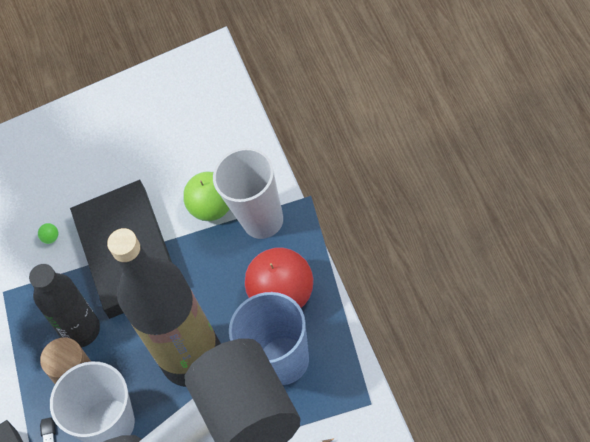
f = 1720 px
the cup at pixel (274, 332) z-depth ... 6.6 feet
